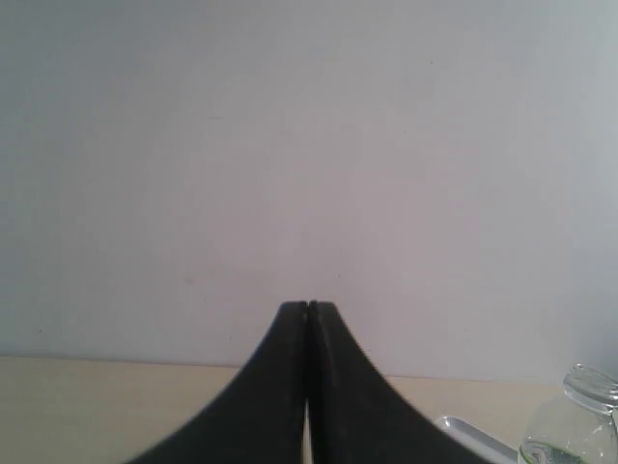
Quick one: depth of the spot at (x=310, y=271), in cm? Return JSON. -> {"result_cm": 56.0}
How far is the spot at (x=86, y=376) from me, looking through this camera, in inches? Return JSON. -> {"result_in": 20.5}
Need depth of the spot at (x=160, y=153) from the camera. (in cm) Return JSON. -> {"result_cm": 49.9}
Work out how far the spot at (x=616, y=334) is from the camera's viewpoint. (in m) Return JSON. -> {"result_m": 0.613}
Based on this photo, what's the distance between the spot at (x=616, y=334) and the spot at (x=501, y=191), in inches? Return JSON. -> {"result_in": 10.2}
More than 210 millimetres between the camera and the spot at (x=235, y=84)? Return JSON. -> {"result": true}
